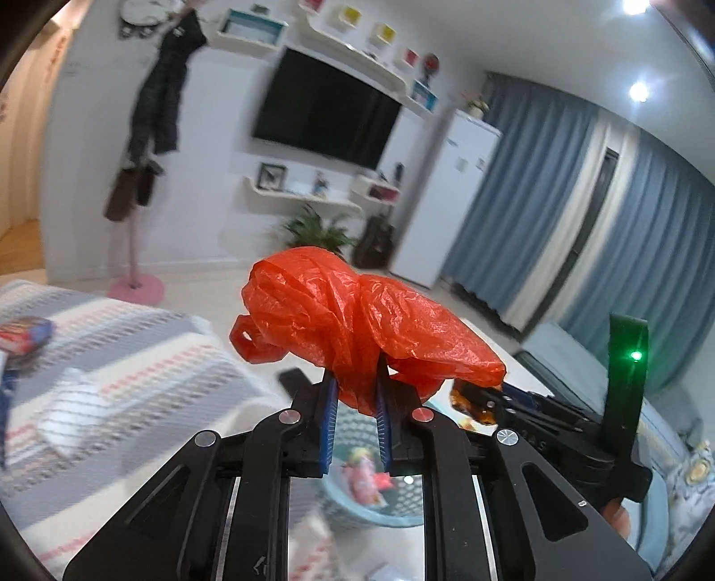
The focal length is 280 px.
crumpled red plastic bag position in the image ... (357, 321)
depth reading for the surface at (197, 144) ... 4 feet.
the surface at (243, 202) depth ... 5 feet.
